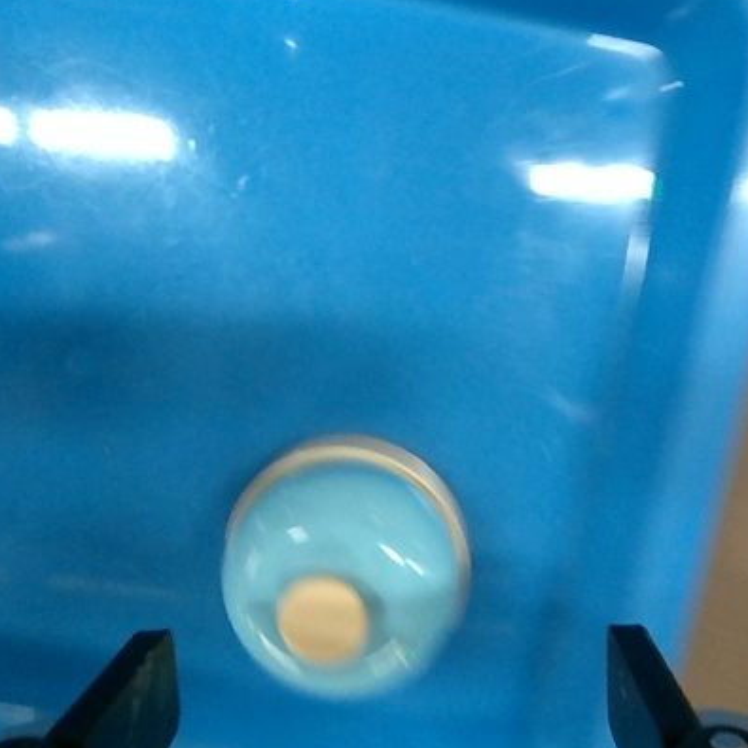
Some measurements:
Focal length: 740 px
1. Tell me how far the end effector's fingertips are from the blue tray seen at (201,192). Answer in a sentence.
I estimate 12.3 cm.
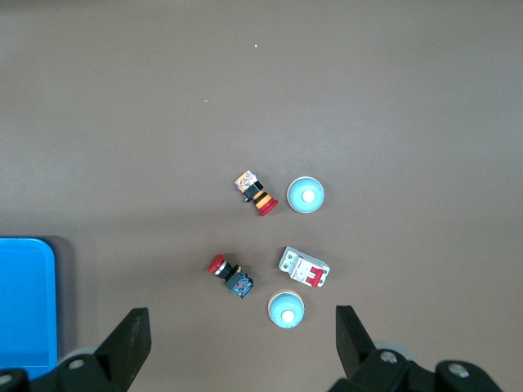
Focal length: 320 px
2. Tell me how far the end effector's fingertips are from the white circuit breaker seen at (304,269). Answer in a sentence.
I estimate 35.1 cm.
